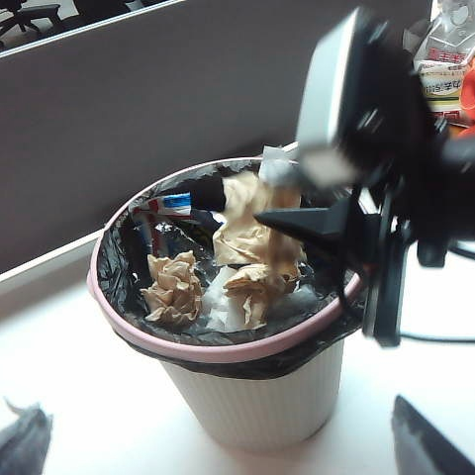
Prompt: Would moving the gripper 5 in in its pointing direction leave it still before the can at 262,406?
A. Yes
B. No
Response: A

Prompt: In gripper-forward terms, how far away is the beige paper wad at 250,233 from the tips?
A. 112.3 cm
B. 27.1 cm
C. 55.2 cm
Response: B

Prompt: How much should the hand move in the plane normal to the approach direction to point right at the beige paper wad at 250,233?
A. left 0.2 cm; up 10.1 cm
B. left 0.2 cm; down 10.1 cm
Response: B

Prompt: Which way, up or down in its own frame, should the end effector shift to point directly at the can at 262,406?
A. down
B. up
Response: A

